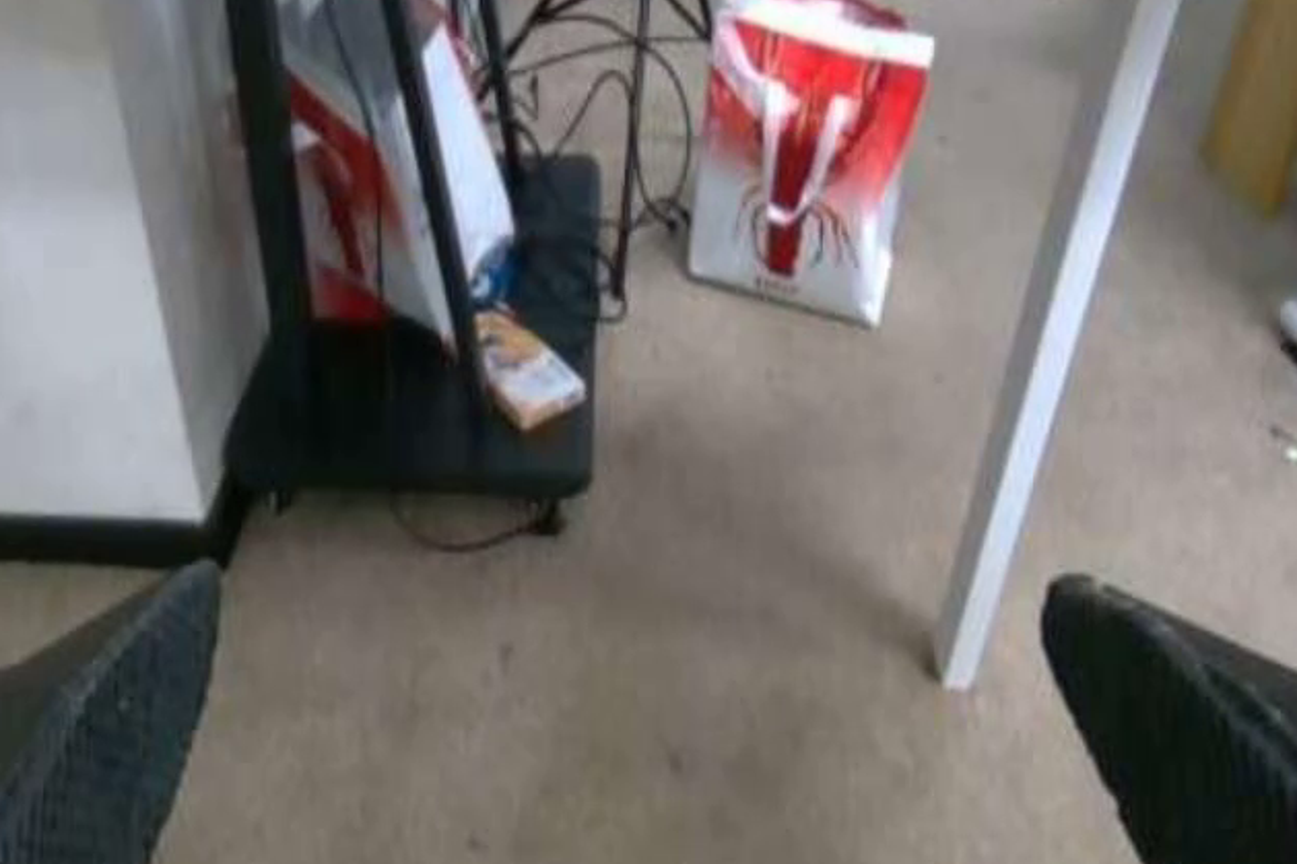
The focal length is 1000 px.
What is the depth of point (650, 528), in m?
1.163
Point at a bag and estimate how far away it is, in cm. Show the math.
Pixel: (817, 71)
Opposite edges: (704, 129), (898, 167)
Apparent size = √((898 − 704)² + (167 − 129)²) = 198 px
True size ≈ 26.7 cm
Distance = focal length × true size ÷ apparent size = 1000 × 26.7 ÷ 198 = 134.8 cm
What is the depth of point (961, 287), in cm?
151.6
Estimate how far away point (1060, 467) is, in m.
1.242
